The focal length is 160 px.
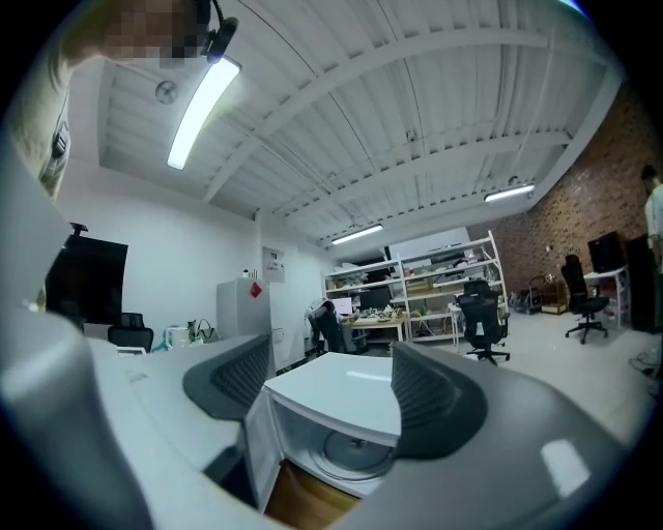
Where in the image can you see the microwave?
(342,399)

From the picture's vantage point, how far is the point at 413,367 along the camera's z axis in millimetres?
63
